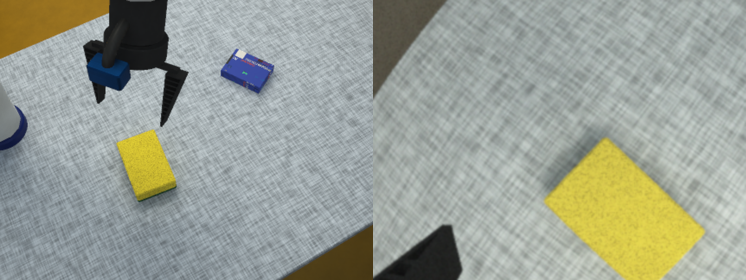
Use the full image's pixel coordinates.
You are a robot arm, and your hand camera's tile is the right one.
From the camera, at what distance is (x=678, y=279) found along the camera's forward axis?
27.3 cm

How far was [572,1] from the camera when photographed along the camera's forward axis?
315mm

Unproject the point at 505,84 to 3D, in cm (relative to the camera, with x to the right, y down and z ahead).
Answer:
(-4.8, -4.9, 31.6)

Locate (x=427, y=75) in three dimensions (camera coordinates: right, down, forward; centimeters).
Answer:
(-13.0, -6.1, 33.0)

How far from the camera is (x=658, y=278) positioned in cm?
24.8

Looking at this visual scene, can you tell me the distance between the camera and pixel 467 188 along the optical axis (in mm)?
311

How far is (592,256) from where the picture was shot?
0.287 m

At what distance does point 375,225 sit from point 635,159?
261 millimetres

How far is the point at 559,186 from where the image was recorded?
0.878ft

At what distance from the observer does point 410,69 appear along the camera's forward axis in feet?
1.097

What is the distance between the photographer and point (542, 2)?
0.320 metres

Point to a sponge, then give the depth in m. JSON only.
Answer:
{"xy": [623, 216], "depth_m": 0.258}
